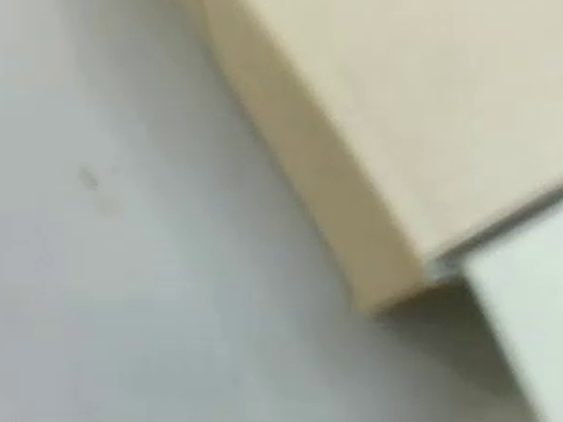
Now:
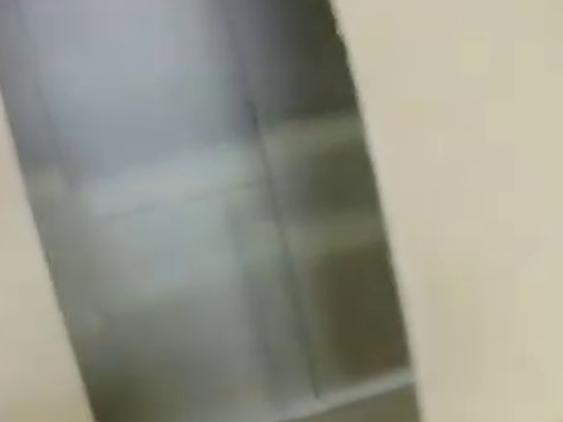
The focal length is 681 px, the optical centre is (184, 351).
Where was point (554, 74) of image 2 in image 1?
out of view
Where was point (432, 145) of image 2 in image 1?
out of view
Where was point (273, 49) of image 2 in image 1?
out of view
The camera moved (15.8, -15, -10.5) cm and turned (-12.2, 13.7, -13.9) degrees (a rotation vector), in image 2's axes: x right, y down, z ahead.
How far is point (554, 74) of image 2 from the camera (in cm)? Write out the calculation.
Same point in image 1: out of view, so can't triangulate
Estimated depth: about 22.6 cm
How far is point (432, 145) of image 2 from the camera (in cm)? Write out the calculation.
Same point in image 1: out of view, so can't triangulate
Estimated depth: about 21.4 cm
